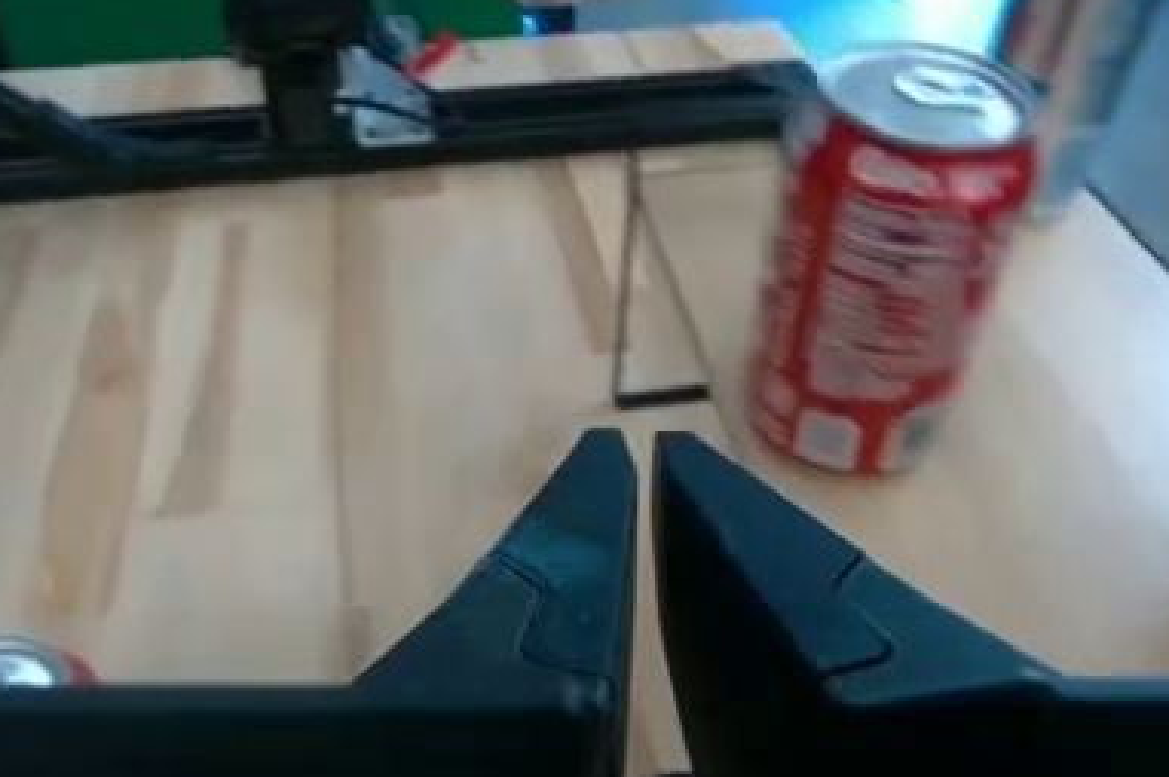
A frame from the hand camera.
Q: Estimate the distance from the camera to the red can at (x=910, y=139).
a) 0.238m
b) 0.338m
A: a
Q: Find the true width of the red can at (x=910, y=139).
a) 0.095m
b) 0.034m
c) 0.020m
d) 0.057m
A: d
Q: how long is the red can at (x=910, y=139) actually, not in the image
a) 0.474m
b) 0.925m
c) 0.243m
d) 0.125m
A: d
